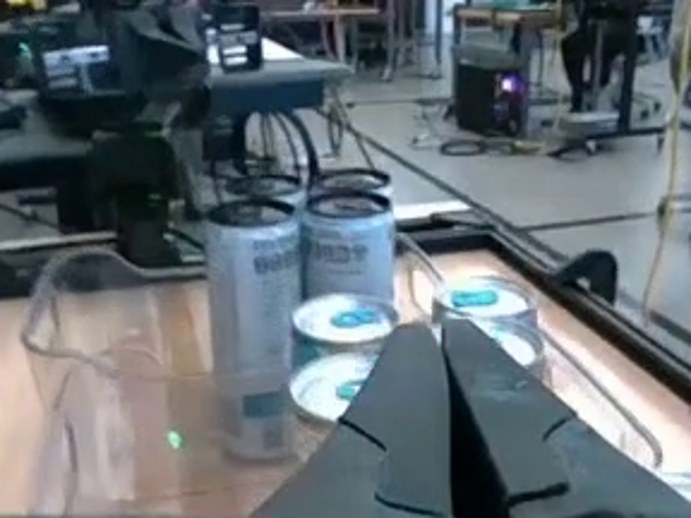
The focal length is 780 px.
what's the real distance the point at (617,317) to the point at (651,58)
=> 551 centimeters.
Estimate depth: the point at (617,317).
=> 68 centimeters.
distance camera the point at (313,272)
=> 48 centimeters.
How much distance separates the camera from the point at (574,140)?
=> 533 centimeters.
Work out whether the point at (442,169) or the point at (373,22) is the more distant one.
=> The point at (373,22).
